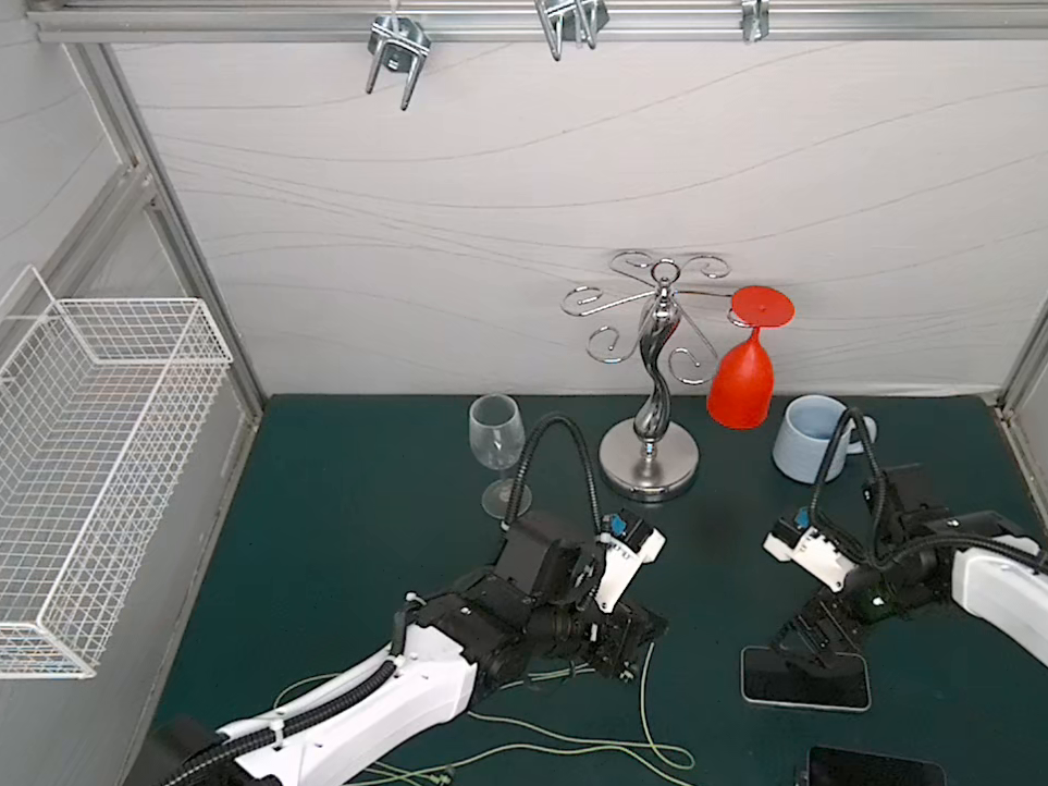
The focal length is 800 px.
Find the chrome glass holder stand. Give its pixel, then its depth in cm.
(654, 456), 115.2 cm
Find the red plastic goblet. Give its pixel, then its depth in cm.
(740, 395), 99.8 cm
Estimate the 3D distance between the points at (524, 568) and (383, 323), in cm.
64.7
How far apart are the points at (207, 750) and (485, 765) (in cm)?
47.8
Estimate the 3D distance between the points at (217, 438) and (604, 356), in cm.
67.7
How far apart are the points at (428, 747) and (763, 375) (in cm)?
59.9
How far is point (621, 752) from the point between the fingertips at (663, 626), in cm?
17.4
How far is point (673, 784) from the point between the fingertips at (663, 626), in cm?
19.1
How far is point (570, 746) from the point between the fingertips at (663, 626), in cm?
19.2
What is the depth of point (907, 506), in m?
0.74
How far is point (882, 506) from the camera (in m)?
0.75
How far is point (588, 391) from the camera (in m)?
1.30
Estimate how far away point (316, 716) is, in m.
0.48
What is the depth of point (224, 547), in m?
1.08
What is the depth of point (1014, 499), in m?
1.14
